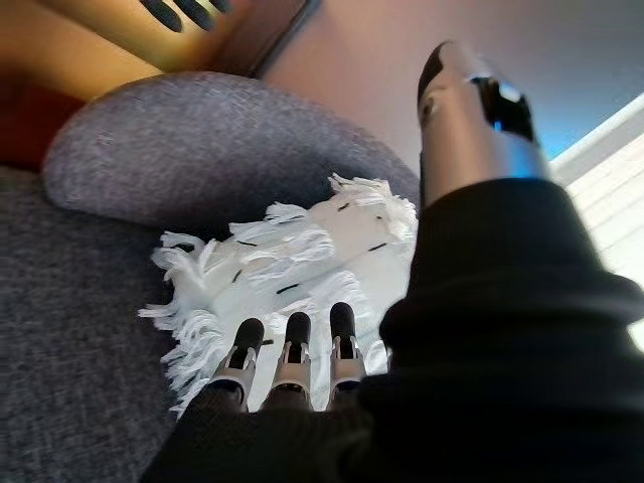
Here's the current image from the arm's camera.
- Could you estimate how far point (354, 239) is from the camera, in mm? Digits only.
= 390
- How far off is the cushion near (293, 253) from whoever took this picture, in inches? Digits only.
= 15.0
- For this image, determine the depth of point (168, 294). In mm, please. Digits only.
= 383
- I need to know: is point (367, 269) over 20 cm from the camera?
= Yep.
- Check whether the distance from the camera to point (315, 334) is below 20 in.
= Yep.
